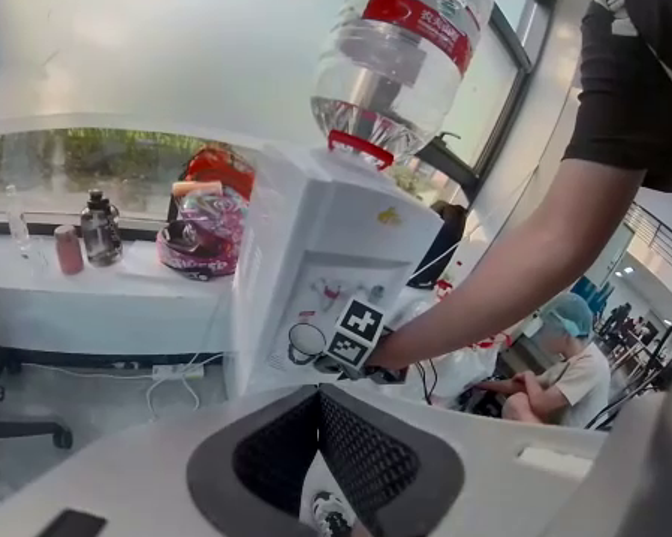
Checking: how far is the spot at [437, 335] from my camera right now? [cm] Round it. 27 cm
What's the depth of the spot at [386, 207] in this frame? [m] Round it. 0.32 m
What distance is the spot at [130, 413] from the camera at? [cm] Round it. 49 cm
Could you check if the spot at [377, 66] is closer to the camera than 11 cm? No
